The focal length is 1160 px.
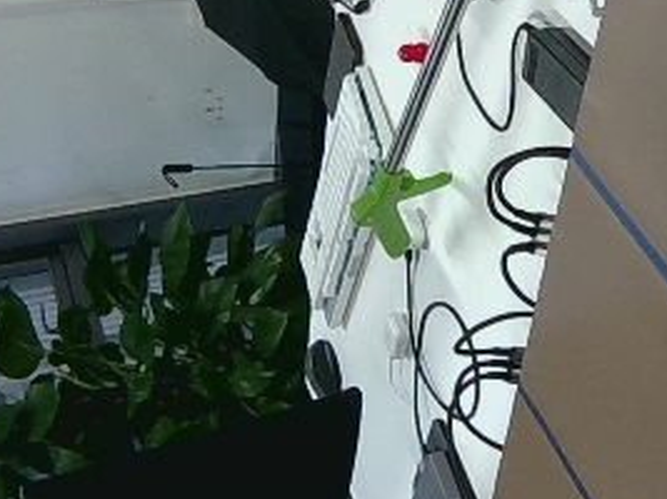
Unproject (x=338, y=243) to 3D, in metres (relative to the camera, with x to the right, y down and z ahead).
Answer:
(0.007, -0.009, 1.549)

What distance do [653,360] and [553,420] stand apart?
0.173 m

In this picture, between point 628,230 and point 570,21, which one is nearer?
point 628,230

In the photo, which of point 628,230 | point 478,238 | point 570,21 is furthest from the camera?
point 478,238

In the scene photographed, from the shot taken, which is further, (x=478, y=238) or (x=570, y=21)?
(x=478, y=238)

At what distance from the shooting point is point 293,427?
1155 millimetres

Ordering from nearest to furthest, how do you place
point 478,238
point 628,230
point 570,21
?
1. point 628,230
2. point 570,21
3. point 478,238

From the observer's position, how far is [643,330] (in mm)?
742

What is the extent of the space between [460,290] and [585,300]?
41.6 cm

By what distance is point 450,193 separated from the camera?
120.4 cm

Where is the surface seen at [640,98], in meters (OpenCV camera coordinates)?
(0.187, -0.091, 0.690)

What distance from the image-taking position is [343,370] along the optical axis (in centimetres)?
170.0

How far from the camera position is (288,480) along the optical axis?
1.209 m

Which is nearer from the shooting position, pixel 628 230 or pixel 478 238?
pixel 628 230

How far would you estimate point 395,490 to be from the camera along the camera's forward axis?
5.123 feet

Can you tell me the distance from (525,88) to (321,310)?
2.589ft

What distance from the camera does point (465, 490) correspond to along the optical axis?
4.175ft

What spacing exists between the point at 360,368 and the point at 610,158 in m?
0.915

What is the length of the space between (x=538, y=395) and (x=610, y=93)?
0.291 meters

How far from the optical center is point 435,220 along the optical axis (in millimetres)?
1259

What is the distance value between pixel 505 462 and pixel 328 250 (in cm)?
63.6

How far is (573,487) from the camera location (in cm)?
88.5

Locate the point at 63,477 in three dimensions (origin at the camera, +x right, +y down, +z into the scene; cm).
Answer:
(-22.9, 19.5, 107.1)
